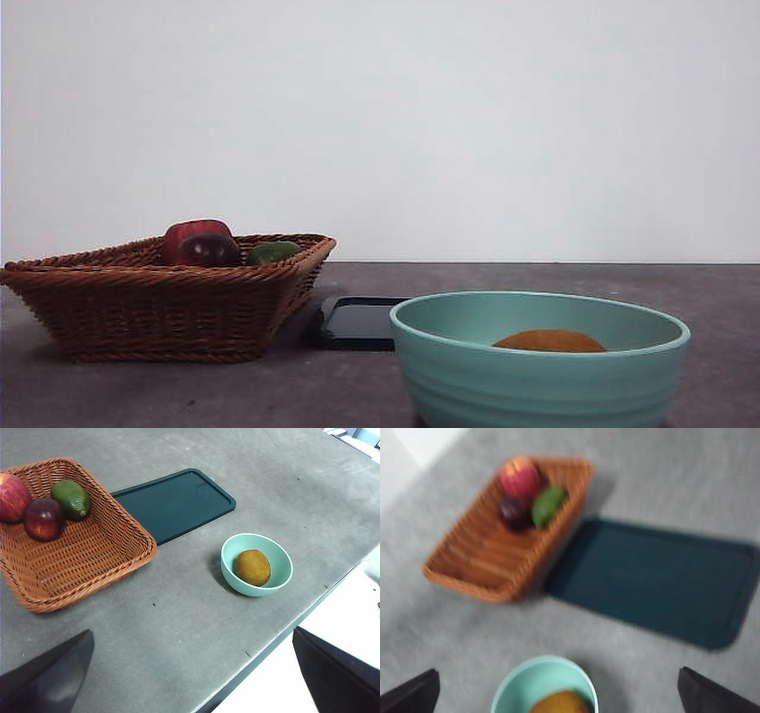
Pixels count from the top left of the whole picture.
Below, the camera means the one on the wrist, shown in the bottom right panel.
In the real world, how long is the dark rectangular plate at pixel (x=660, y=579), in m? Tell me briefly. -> Looks like 0.269 meters.
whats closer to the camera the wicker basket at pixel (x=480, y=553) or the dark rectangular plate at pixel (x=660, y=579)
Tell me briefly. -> The dark rectangular plate.
